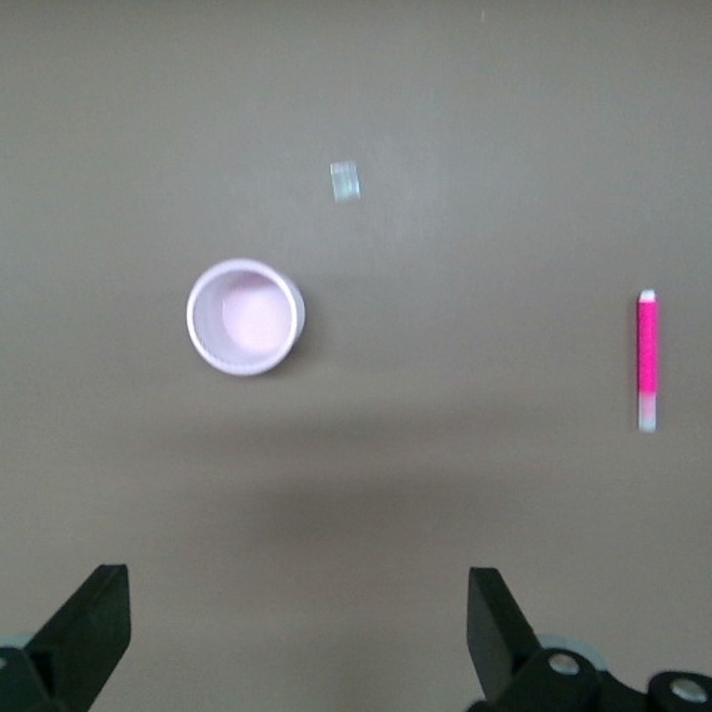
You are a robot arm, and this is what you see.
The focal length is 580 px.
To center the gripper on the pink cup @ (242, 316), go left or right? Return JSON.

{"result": "left"}

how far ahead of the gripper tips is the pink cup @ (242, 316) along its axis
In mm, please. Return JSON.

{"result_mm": 389}

